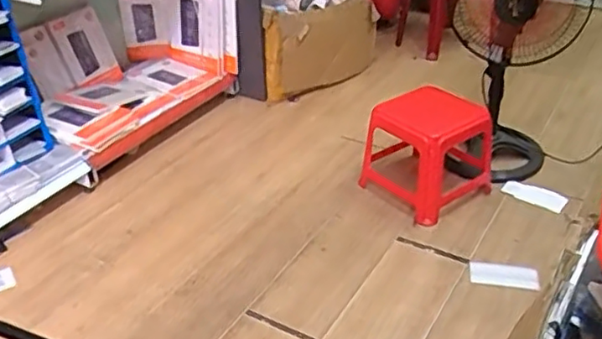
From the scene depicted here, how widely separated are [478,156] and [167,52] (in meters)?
1.194

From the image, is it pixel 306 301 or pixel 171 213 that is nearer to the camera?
pixel 306 301

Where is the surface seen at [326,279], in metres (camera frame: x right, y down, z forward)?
(0.060, 0.257, 1.453)

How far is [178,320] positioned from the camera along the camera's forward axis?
1394 mm

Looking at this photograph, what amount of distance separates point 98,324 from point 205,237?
0.363 metres

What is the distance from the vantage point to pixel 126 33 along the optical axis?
2.326 m

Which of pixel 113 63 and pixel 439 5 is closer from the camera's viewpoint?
pixel 113 63

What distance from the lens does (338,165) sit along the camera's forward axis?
185.5 cm

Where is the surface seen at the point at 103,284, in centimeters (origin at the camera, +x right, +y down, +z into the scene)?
(-47.0, 27.2, 148.4)

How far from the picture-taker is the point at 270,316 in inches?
53.94

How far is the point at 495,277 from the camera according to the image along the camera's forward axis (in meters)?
1.436

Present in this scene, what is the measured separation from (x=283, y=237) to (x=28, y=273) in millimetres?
627

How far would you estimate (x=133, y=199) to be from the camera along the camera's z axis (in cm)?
178.0

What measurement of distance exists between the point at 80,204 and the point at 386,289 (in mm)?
889

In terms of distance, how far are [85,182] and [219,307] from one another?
63.2 centimetres

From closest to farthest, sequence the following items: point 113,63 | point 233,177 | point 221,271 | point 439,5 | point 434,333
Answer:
point 434,333 < point 221,271 < point 233,177 < point 113,63 < point 439,5

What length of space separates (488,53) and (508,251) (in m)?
0.531

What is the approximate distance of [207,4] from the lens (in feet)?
7.050

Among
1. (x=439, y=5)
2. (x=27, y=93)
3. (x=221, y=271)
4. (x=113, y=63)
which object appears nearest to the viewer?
(x=221, y=271)

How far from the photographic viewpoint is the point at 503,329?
4.211ft

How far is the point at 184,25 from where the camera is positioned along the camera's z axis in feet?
7.245

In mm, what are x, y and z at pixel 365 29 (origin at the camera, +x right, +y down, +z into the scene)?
(239, -514, 2295)

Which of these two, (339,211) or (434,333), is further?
(339,211)
